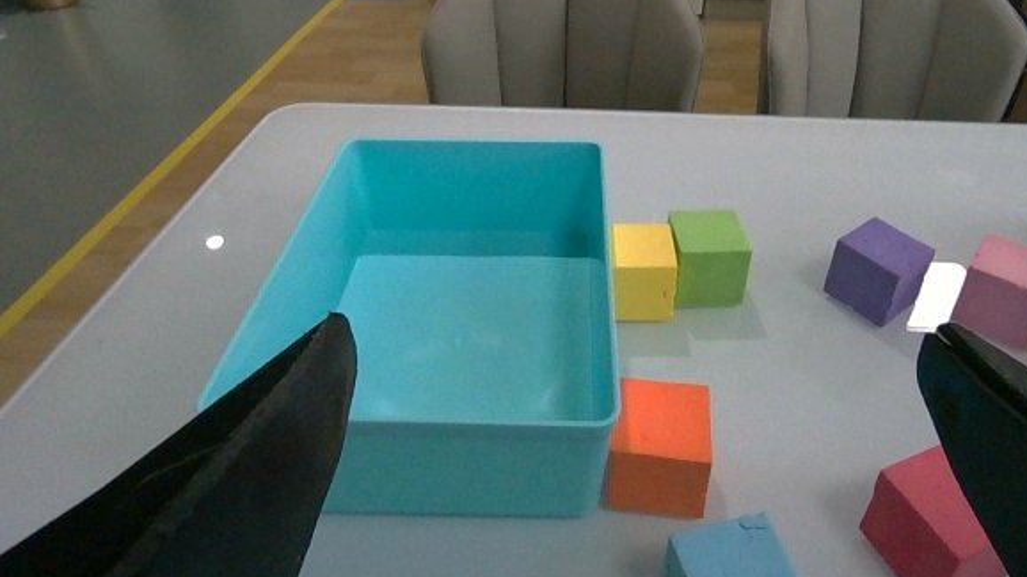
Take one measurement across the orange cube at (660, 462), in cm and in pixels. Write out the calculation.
Actual size ~ 8.2 cm
Edges: (655, 513), (669, 382)
Size in the image = sqrt((669 - 655)**2 + (513 - 382)**2) = 132 px
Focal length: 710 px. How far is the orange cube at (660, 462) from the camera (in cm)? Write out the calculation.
Depth = focal length * actual size / size in the image = 710 * 8.2 / 132 = 44.1 cm
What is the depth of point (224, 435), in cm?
7.3
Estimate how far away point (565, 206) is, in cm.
68.1
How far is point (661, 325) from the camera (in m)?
0.605
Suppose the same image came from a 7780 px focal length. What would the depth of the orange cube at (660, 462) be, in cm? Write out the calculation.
Depth = focal length * actual size / size in the image = 7780 * 8.2 / 132 = 483.3 cm
